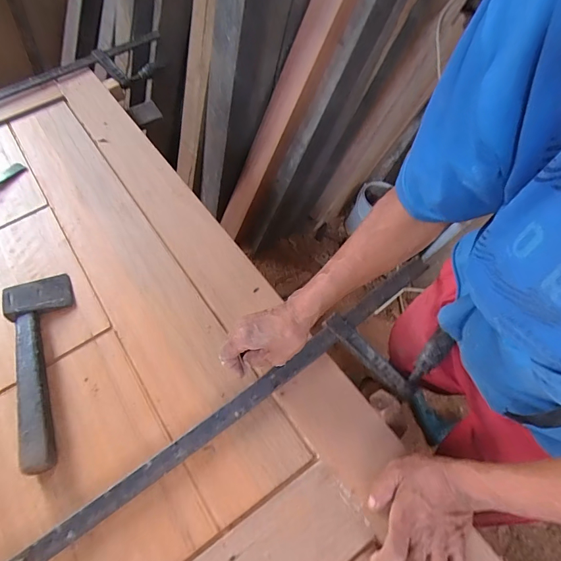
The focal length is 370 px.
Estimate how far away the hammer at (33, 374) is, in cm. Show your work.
Edge pixels: (32, 281), (52, 467)
Real size across the view ≈ 30.5 cm
Size in the image = √((52 − 32)² + (467 − 281)²) = 187 px
Depth = focal length × real size / size in the image = 370 × 30.5 / 187 = 60.3 cm
